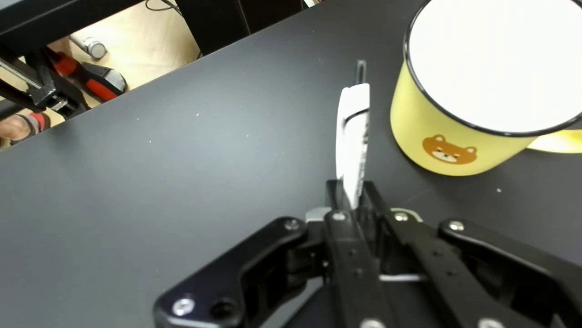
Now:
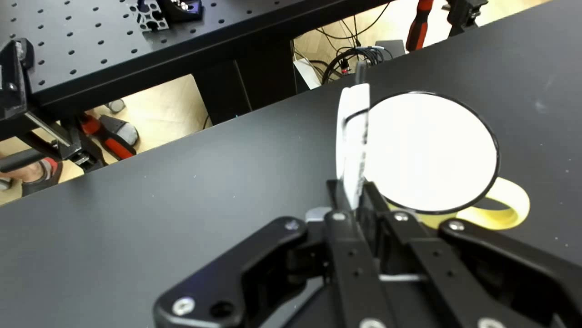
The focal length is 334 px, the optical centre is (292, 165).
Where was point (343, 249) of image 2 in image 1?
on the gripper
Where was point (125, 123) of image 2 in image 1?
[110, 70]
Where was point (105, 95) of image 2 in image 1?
[73, 21]
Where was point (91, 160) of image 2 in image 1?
[71, 105]
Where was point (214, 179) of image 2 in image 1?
[220, 117]
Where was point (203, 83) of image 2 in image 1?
[190, 14]
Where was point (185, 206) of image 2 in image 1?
[189, 150]
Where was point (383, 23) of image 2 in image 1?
out of view
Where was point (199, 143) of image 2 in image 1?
[197, 75]
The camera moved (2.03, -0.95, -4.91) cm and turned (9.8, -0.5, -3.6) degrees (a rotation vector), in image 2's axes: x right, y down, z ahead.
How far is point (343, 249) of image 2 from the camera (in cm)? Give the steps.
Match in image 1: it moves with the camera, so can't triangulate
Depth ≈ 9.9 cm
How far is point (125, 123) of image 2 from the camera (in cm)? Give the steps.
Match in image 1: (110, 70)
Lens distortion: small
Corrected for the turn = (110, 70) rotated by (-9.8, 0.5, 3.6) degrees = (124, 119)
Parallax in y = 119 - 123 = -4 px, too small to triangulate
Depth ≈ 130.1 cm
